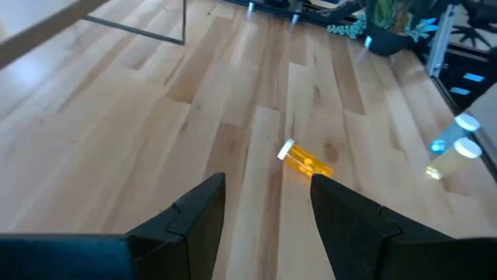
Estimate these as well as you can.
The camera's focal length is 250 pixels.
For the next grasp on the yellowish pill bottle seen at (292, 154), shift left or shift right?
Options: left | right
right
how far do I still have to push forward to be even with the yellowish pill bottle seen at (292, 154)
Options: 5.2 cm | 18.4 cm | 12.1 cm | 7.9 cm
18.4 cm
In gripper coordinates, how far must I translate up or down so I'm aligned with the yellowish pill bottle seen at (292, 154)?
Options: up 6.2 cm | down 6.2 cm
down 6.2 cm
